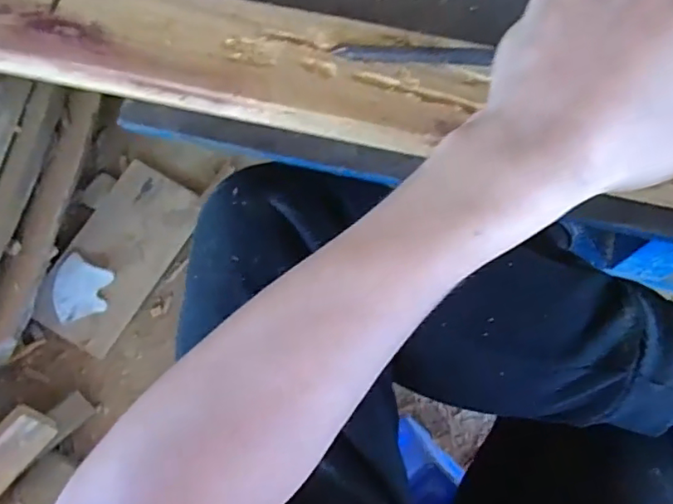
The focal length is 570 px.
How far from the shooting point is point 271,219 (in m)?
0.36

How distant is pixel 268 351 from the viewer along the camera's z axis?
0.22m

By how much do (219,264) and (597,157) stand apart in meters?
0.23

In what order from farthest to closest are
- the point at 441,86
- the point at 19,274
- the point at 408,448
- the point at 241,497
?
the point at 19,274, the point at 408,448, the point at 441,86, the point at 241,497

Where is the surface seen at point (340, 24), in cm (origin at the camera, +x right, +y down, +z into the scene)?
(0.3, -12.0, 30.8)

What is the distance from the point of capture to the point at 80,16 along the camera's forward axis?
12.57 inches

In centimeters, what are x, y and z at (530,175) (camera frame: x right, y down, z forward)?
(7.1, -2.8, 20.5)

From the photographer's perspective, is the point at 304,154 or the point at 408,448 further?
the point at 408,448

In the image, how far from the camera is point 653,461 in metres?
0.41

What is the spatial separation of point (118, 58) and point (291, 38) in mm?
92

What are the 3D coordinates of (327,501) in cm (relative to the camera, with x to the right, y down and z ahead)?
(-0.5, 16.2, 36.3)

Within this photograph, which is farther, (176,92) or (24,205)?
(24,205)

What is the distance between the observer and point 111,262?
1.06m

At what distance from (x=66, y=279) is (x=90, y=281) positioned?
0.06 metres

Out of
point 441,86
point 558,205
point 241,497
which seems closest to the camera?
point 558,205

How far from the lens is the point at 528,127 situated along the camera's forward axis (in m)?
0.21

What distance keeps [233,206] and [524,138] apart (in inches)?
8.06

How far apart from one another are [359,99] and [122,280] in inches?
33.37

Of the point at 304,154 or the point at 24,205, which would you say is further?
the point at 24,205

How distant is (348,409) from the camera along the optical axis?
0.25m

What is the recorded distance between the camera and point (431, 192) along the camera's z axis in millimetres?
221

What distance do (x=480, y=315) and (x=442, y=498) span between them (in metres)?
0.24

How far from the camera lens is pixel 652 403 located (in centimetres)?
39.5
